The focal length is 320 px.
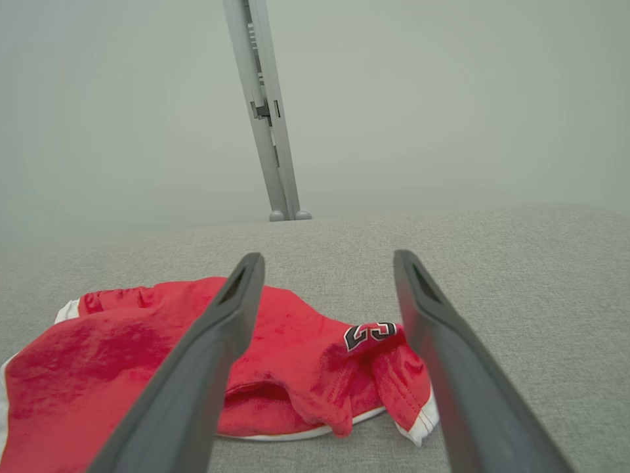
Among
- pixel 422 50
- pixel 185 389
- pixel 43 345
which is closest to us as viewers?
pixel 185 389

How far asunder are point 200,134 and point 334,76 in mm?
327

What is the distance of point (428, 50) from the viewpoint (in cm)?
60.1

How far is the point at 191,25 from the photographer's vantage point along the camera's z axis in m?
0.632

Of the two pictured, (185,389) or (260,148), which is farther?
(260,148)

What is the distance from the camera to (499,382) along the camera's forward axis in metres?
0.065

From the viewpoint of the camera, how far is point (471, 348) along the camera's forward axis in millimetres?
72

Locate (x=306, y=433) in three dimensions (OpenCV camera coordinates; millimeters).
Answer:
(-5, 130, 213)

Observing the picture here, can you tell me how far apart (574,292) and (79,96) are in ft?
3.131

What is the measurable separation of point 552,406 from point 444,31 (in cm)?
62.0

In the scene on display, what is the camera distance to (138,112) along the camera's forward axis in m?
0.728

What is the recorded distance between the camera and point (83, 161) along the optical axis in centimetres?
80.1

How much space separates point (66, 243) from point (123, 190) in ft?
1.063

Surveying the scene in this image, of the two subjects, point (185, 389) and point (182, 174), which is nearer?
point (185, 389)

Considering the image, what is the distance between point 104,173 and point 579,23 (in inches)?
41.77

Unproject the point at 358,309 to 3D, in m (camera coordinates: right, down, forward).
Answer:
(0.042, 0.069, 0.304)

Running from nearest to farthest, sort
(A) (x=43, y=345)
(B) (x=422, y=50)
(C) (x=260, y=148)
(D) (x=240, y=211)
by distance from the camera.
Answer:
(A) (x=43, y=345), (B) (x=422, y=50), (C) (x=260, y=148), (D) (x=240, y=211)

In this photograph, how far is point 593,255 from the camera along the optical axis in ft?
1.090

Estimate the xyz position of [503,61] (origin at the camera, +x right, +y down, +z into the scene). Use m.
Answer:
(0.355, -0.330, 0.598)

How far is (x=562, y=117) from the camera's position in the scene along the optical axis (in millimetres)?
638

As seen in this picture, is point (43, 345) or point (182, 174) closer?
point (43, 345)

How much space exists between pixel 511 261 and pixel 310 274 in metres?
0.213

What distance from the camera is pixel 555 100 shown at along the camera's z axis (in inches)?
24.52
